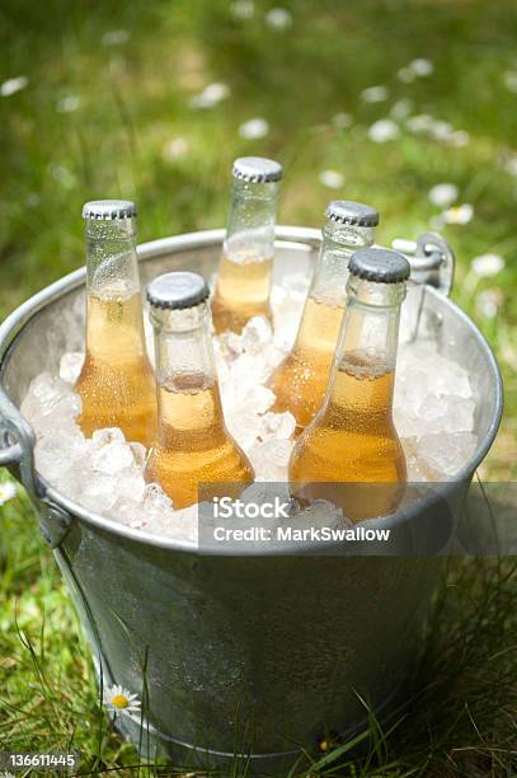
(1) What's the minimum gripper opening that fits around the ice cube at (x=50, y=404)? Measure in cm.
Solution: Somewhere near 3.6 cm.
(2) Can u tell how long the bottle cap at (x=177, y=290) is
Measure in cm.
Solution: close to 3.0 cm
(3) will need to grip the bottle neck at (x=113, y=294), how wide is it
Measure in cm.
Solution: 3.1 cm, roughly.
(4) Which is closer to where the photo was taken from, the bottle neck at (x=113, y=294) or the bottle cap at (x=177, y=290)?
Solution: The bottle cap is the nearer one.
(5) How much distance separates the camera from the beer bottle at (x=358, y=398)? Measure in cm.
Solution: Around 65.1 cm.
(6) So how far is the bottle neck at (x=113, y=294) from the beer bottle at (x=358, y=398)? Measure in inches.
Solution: That's roughly 6.1 in.
